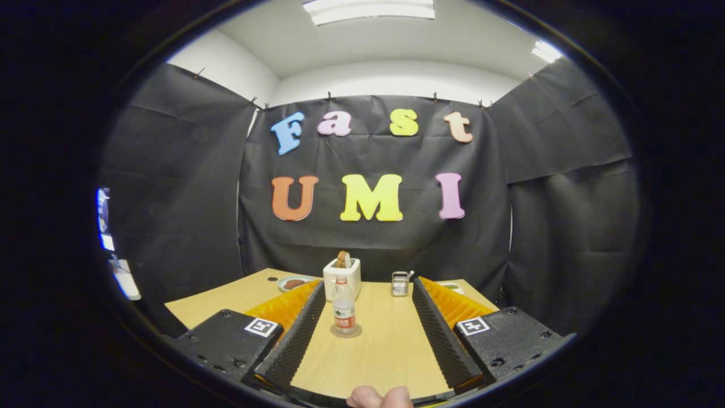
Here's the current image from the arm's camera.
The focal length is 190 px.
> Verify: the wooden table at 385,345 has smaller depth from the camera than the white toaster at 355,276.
yep
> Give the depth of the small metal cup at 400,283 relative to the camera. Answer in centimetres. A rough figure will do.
around 74 centimetres
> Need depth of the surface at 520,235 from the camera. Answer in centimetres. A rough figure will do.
around 81 centimetres
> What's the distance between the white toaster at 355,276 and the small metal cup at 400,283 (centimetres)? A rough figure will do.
around 20 centimetres
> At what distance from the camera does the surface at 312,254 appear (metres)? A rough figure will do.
around 1.06 metres
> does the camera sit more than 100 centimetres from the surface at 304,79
yep
